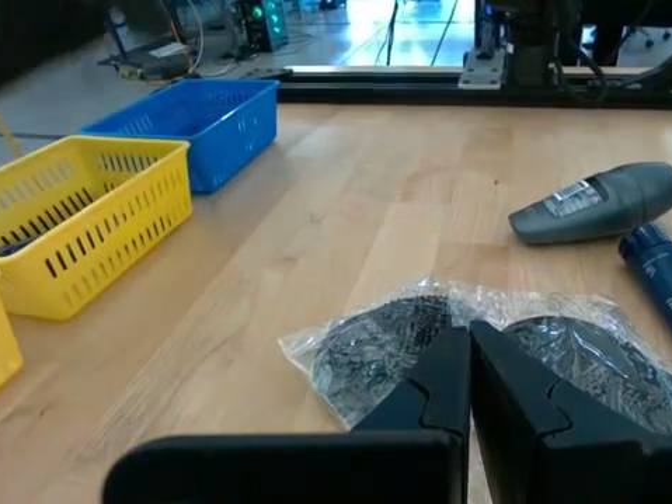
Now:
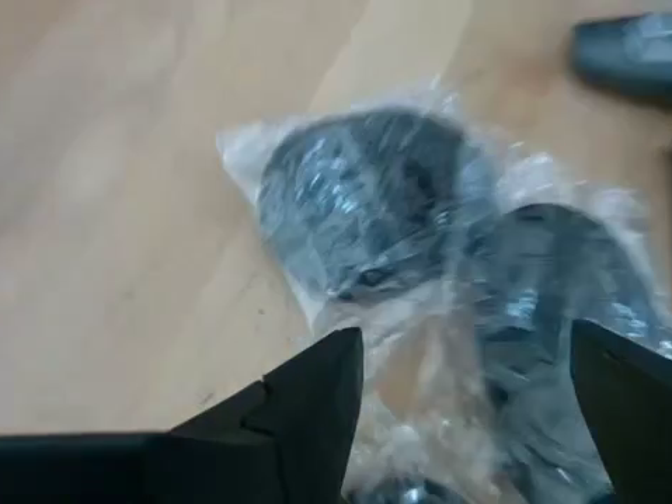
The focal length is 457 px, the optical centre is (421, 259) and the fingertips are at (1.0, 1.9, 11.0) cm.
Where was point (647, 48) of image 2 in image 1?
[561, 207]
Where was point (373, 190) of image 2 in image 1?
[392, 344]
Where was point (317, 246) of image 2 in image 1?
[357, 388]
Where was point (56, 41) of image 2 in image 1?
[182, 325]
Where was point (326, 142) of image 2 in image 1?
[354, 327]
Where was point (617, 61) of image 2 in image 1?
[546, 222]
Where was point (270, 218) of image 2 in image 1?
[322, 379]
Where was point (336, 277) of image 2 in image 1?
[370, 402]
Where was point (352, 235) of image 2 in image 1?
[381, 374]
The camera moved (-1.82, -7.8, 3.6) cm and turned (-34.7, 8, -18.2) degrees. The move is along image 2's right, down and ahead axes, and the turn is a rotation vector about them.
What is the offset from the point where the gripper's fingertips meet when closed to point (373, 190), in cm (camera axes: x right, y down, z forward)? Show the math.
In image 1: (392, 344)
Lens distortion: small
Corrected for the turn = (392, 344) rotated by (34.7, -8, 18.2) degrees = (341, 30)
Parallax in y = 30 − 190 = -160 px
Pixels from centre = 30 − 259 = -229 px
Depth = (focal length × move down − pixels from centre × move ahead) ÷ parallax = (457 × (-7.8) − (-229) × 3.6) ÷ (-160) = (-3564.6 − (-824.4)) ÷ (-160) = -2740.2 ÷ (-160) = 17.1 cm
Right of the camera = (x − centre x) × depth ÷ focal length = (373 − 421) × 17.1 ÷ 457 = -1.8 cm
Down from the camera = (y − centre y) × depth ÷ focal length = (190 − 259) × 17.1 ÷ 457 = -2.6 cm
Offset = (right, down, depth) − fingertips = (-1.8, -2.6, 17.1) − (1.0, 1.9, 11.0) = (-2.8, -4.5, 6.1) cm
Between the fingers? no
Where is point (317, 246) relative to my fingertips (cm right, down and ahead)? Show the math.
In image 1: (357, 388)
Lens distortion: small
Corrected for the turn = (357, 388) rotated by (34.7, -8, 18.2) degrees = (293, 66)
Parallax in y = 66 − 246 = -180 px
Pixels from centre = 66 − 259 = -193 px
Depth = (focal length × move down − pixels from centre × move ahead) ÷ parallax = (457 × (-7.8) − (-193) × 3.6) ÷ (-180) = (-3564.6 − (-694.8)) ÷ (-180) = -2869.8 ÷ (-180) = 15.9 cm
Right of the camera = (x − centre x) × depth ÷ focal length = (317 − 421) × 15.9 ÷ 457 = -3.6 cm
Down from the camera = (y − centre y) × depth ÷ focal length = (246 − 259) × 15.9 ÷ 457 = -0.5 cm
Offset = (right, down, depth) − fingertips = (-3.6, -0.5, 15.9) − (1.0, 1.9, 11.0) = (-4.6, -2.4, 4.9) cm
Between the fingers? no
